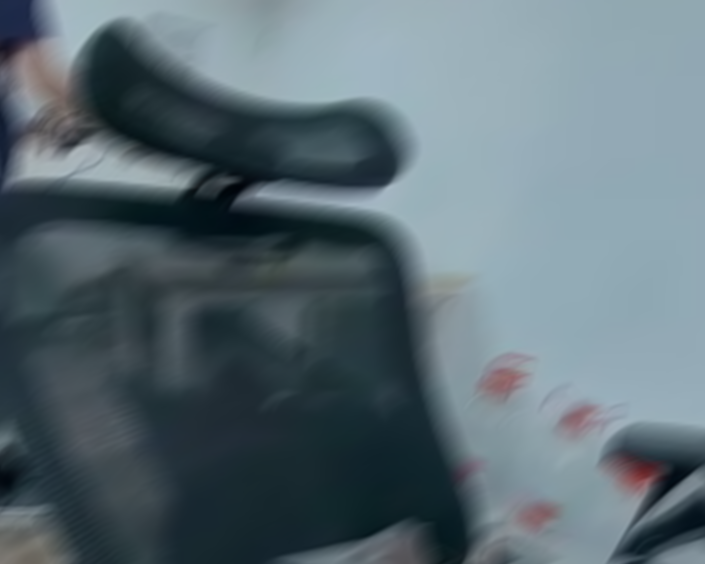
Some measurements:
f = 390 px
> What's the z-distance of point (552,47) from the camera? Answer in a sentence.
I'd say 44.1 inches.
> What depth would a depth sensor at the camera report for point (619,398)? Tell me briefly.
About 34.5 inches from the camera.
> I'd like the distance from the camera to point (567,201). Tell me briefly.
Looks like 41.7 inches.
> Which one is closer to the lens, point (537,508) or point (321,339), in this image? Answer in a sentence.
The closer one is point (321,339).
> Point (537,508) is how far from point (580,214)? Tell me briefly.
Approximately 33.9 inches.
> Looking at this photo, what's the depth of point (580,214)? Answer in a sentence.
The depth is 40.3 inches.
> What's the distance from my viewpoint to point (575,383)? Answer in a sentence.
Its depth is about 38.8 inches.
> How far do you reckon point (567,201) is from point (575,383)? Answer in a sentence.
It comes to 22.0 inches.
